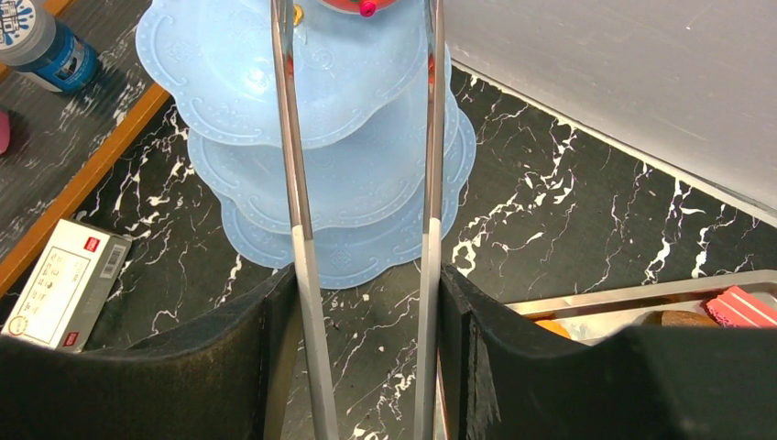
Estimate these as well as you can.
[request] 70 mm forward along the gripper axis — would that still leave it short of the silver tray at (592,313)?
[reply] yes
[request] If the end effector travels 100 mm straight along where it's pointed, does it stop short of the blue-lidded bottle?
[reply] yes
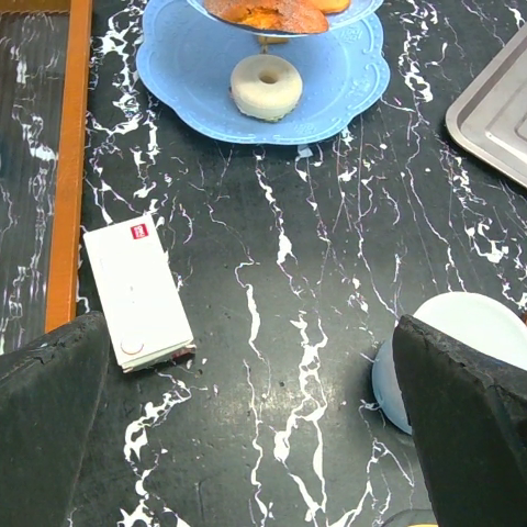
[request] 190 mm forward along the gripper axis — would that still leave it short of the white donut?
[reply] yes
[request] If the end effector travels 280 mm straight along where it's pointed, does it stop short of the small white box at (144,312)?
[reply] no
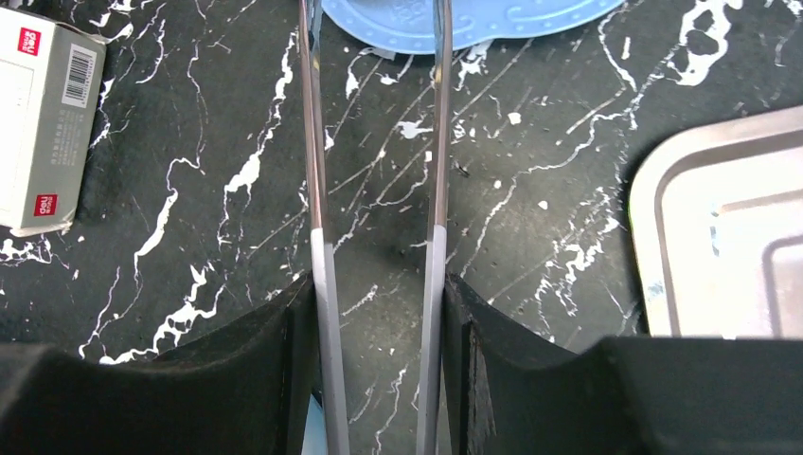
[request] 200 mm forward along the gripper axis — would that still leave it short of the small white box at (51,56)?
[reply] no
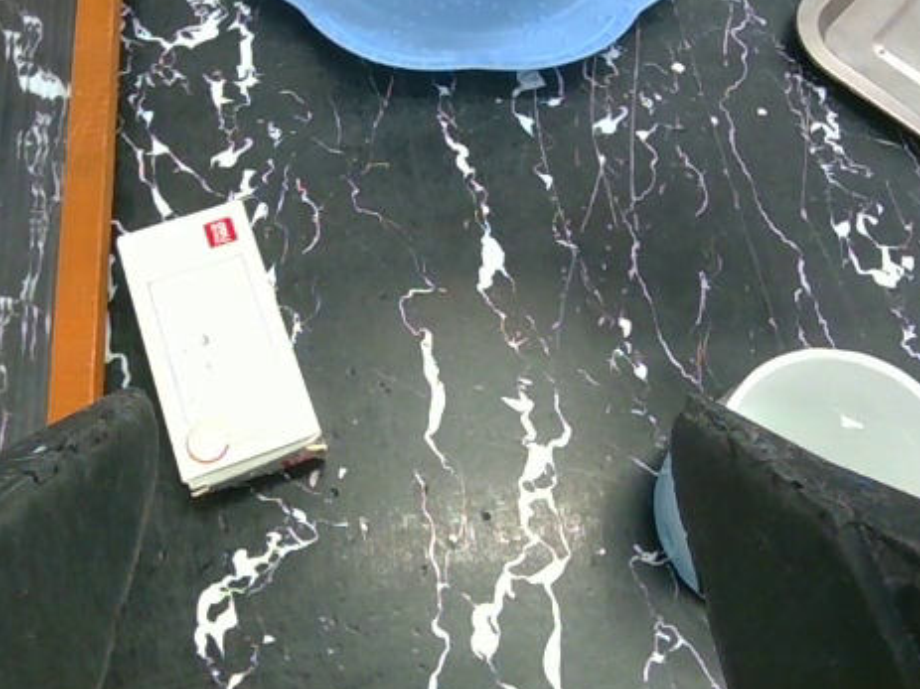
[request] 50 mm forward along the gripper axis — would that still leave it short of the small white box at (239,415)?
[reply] yes
